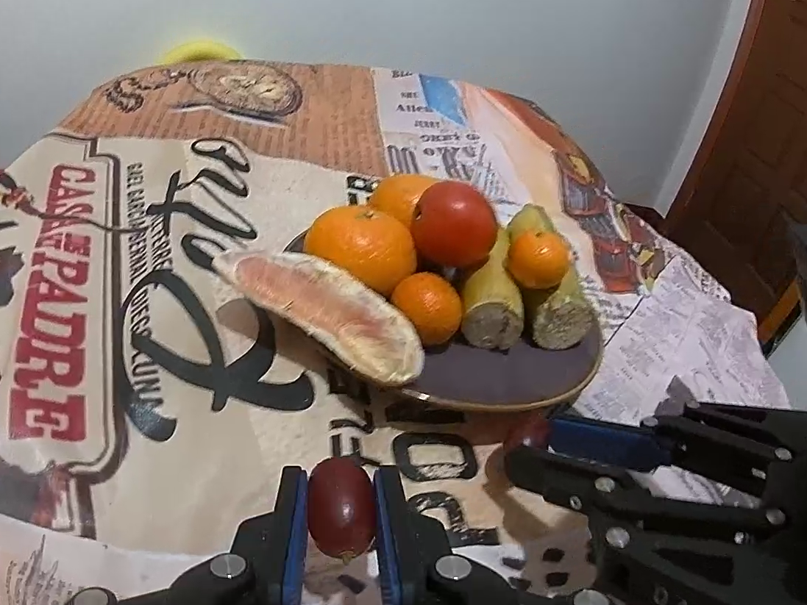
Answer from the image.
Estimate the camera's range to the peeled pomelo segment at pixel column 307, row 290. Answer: About 20 cm from the camera.
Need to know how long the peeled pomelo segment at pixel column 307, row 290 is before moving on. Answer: Approximately 10 cm.
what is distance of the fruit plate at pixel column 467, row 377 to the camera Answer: 22 cm.
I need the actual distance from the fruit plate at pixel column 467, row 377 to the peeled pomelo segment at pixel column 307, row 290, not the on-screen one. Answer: About 9 cm.
